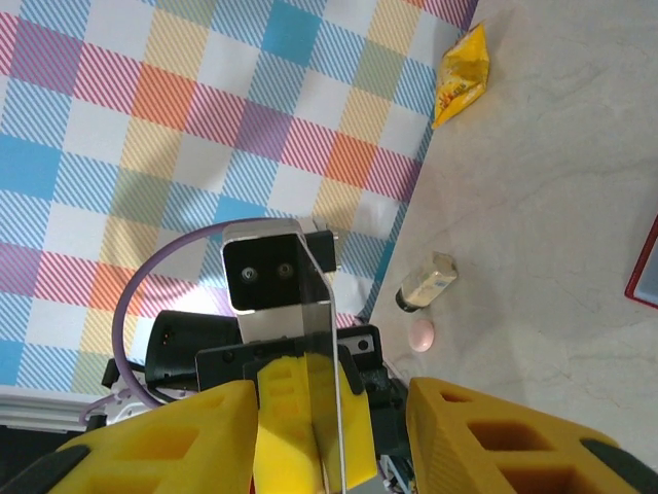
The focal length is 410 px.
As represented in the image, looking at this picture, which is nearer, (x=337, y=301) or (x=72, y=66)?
(x=72, y=66)

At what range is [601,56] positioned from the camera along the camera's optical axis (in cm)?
44.2

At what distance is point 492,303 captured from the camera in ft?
1.663

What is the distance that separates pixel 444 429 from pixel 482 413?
1.0 cm

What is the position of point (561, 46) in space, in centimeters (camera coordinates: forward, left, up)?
(50.1, -29.8, 25.3)

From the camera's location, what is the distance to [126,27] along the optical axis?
64.1 centimetres

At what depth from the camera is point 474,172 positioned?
0.604 metres

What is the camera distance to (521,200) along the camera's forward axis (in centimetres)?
50.3

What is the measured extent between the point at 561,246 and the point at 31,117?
778mm

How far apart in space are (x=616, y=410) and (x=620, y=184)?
20.8 centimetres

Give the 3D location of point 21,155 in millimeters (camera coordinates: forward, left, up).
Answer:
(646, 490, 149)

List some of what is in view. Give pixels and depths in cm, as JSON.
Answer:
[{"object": "pink disc", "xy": [422, 333], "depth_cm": 60.5}]

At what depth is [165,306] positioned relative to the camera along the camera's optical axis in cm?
76.0

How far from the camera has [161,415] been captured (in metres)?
0.074

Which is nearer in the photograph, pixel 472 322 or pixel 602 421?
pixel 602 421

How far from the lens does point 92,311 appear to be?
0.729 meters

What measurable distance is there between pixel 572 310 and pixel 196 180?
603mm

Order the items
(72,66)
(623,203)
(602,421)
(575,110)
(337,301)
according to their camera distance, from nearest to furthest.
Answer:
(602,421)
(623,203)
(575,110)
(72,66)
(337,301)
